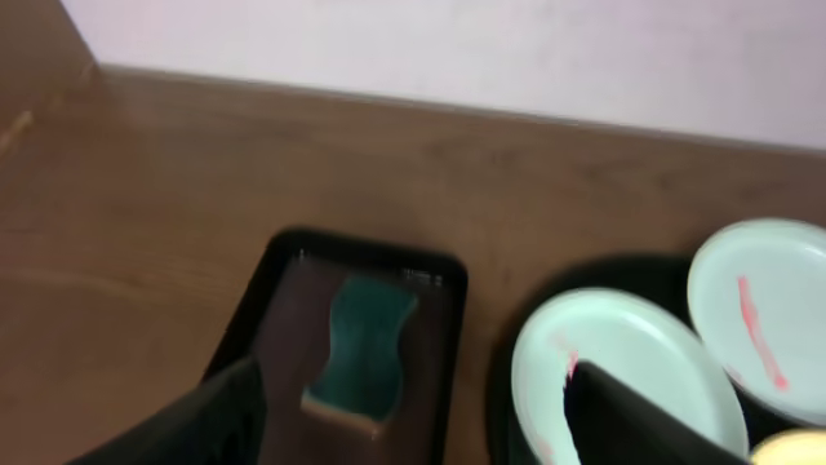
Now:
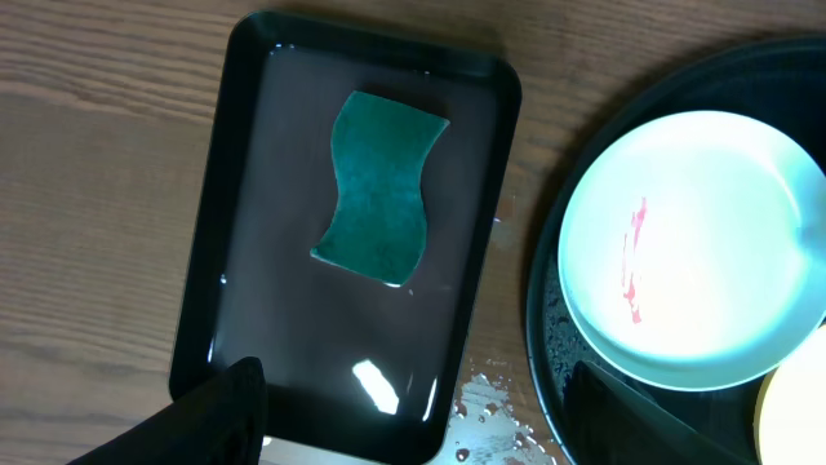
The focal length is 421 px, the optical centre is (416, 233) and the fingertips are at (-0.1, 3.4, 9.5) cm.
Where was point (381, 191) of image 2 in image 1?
[367, 344]
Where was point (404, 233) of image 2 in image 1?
[384, 376]
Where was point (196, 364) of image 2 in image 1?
out of view
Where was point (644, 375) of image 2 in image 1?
out of view
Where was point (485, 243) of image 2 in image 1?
[450, 389]
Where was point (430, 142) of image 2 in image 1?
[405, 312]
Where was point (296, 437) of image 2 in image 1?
out of view
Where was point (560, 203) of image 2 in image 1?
[507, 357]
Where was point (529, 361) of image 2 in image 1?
out of view
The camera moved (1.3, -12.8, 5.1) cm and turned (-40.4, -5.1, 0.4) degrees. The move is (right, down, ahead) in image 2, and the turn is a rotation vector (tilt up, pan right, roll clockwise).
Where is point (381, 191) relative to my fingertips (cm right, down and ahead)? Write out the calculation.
Match in image 1: (367, 344)
Lens distortion: small
Corrected for the turn = (367, 344) rotated by (40.4, 5.1, -0.4) degrees = (404, 31)
Disparity in y = 31 - 191 = -160 px
Pixels from centre = 31 - 233 = -202 px
Depth = (focal length * move down - pixels from centre * move ahead) / disparity = (421 * (-12.8) - (-202) * 5.1) / (-160) = (-5388.8 - (-1030.2)) / (-160) = -4358.6 / (-160) = 27.2 cm
Right of the camera = (x - centre x) * depth / focal length = (381 - 416) * 27.2 / 421 = -2.3 cm
Down from the camera = (y - centre y) * depth / focal length = (191 - 233) * 27.2 / 421 = -2.7 cm
Offset = (right, down, depth) - fingertips = (-2.3, -2.7, 27.2) - (-0.1, 3.4, 9.5) = (-2.2, -6.1, 17.7) cm
Would closing now pinch that exact spot? no
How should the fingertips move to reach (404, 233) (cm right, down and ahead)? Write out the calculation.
Match in image 1: (384, 376)
Lens distortion: small
Corrected for the turn = (384, 376) rotated by (40.4, 5.1, -0.4) degrees = (423, 66)
Disparity in y = 66 - 233 = -167 px
Pixels from centre = 66 - 233 = -167 px
Depth = (focal length * move down - pixels from centre * move ahead) / disparity = (421 * (-12.8) - (-167) * 5.1) / (-167) = (-5388.8 - (-851.7)) / (-167) = -4537.1 / (-167) = 27.2 cm
Right of the camera = (x - centre x) * depth / focal length = (404 - 416) * 27.2 / 421 = -0.8 cm
Down from the camera = (y - centre y) * depth / focal length = (233 - 233) * 27.2 / 421 = 0.0 cm
Offset = (right, down, depth) - fingertips = (-0.8, 0.0, 27.2) - (-0.1, 3.4, 9.5) = (-0.7, -3.4, 17.7) cm
Would closing now pinch that exact spot? no
